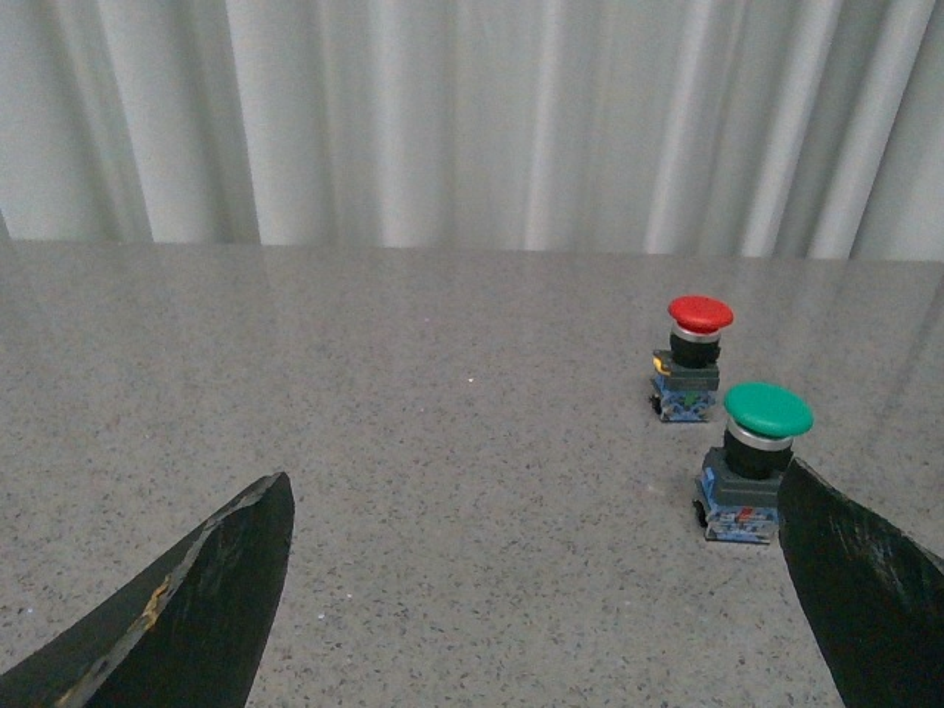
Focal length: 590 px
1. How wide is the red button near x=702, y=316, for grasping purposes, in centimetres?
About 3.6 centimetres, judging by the image.
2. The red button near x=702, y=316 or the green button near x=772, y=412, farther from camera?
The red button is deeper.
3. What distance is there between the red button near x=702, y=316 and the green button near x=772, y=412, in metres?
That's roughly 0.100 metres.
